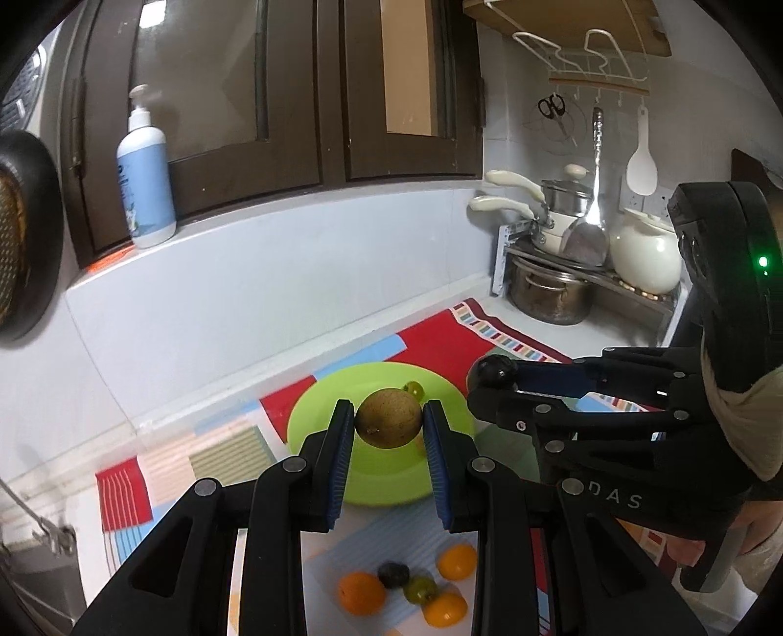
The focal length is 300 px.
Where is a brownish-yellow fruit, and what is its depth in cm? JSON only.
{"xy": [387, 420], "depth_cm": 11.0}
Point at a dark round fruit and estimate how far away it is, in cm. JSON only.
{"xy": [392, 575], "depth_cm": 18.5}
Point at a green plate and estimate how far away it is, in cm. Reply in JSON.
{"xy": [395, 475], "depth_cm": 29.1}
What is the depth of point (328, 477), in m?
0.077
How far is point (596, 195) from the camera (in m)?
0.409
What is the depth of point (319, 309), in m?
0.407
